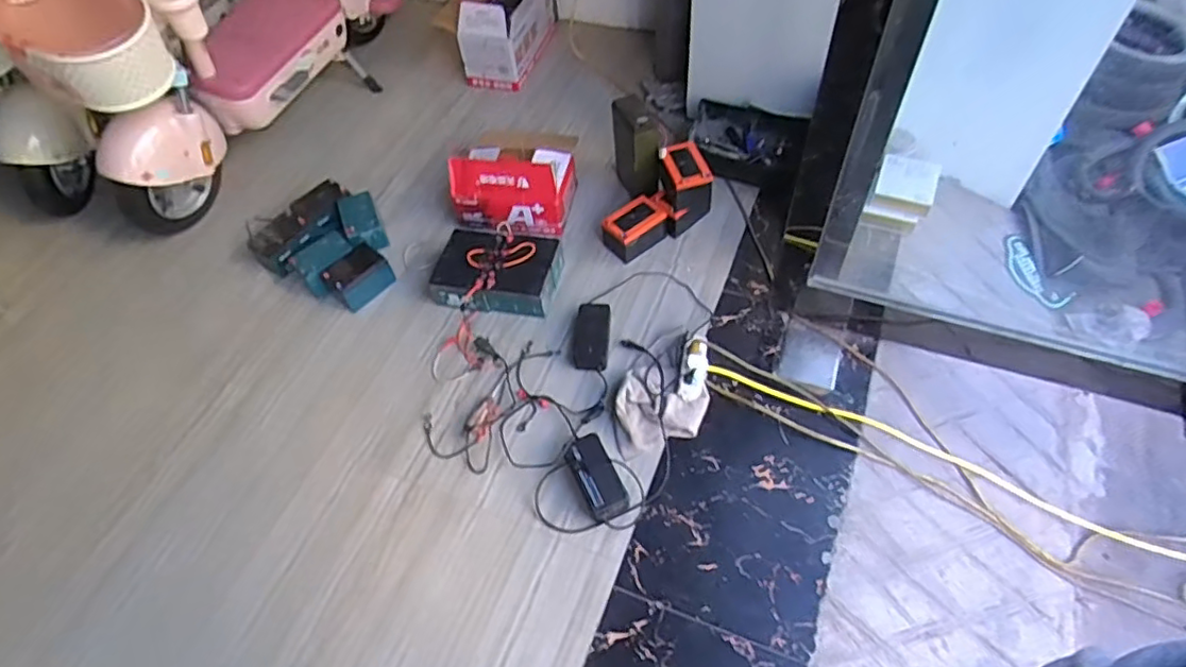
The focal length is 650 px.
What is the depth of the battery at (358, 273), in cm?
170.8
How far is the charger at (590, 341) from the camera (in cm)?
157.9
